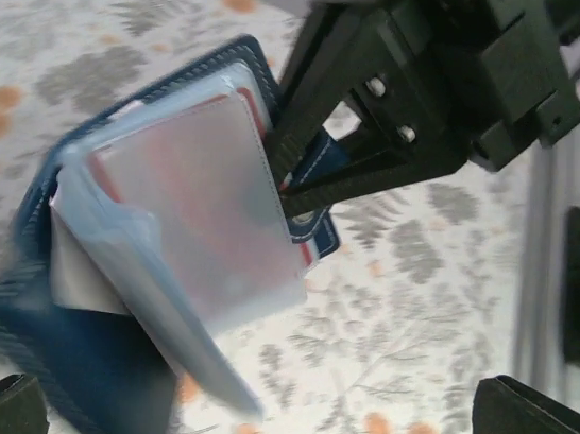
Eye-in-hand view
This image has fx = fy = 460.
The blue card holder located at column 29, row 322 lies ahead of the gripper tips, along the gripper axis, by 3.9 centimeters.
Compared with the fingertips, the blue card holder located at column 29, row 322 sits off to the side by 6.8 centimeters to the left.
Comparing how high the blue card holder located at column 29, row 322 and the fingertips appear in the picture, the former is higher.
